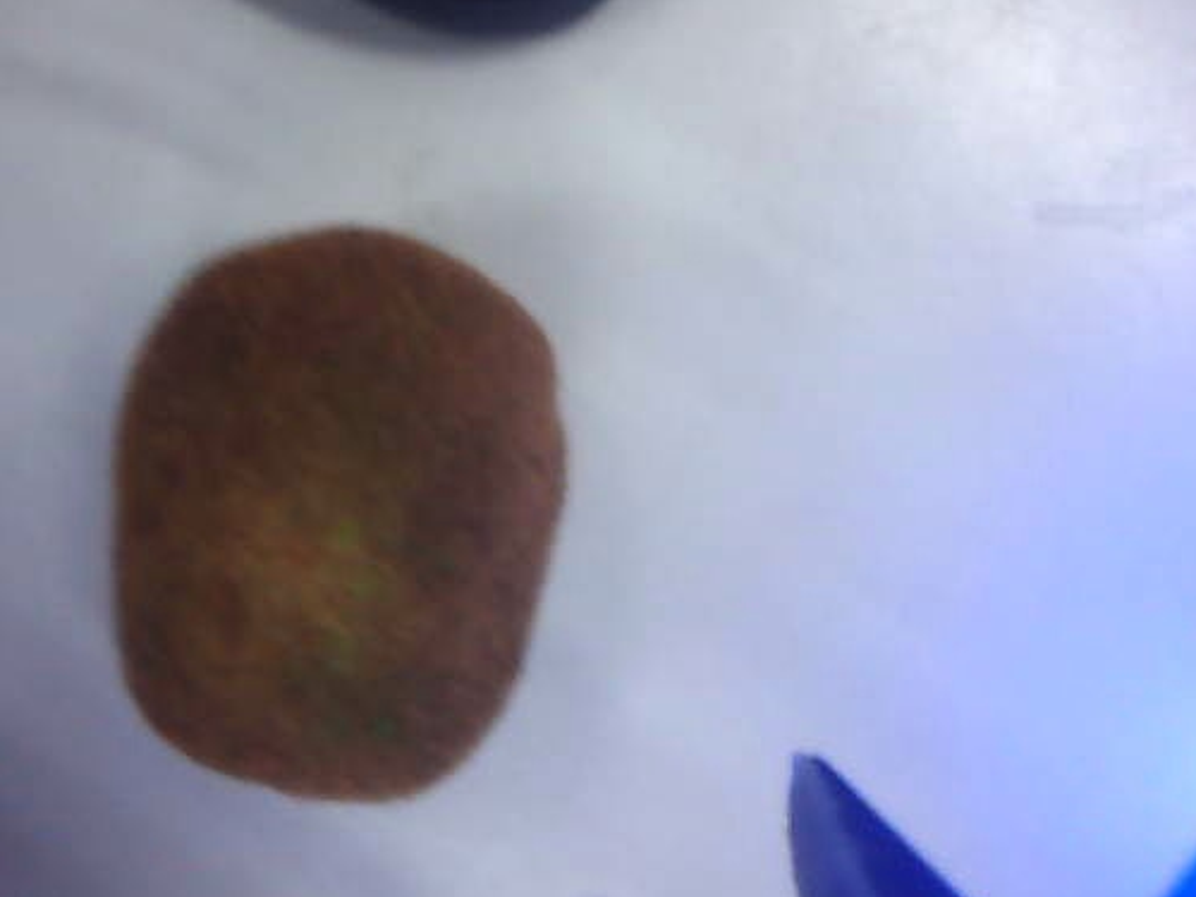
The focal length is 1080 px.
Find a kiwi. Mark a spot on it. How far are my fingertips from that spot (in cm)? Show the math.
Where the fingertips would meet: at (368, 773), depth ~ 9.5 cm
Kiwi: at (338, 510), depth ~ 11.5 cm
Forward = object depth - fingertip depth = 11.5 - 9.5 = 2.0 cm
Right of the fingertips ~ -0.5 cm
Down from the fingertips ~ -2.0 cm
Straight-line distance = sqrt(forward**2 + right**2 + down**2) = sqrt(2.0**2 + (-0.5)**2 + (-2.0)**2) = 2.9 cm
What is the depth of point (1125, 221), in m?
0.153
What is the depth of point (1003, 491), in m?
0.159
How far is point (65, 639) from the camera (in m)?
0.176
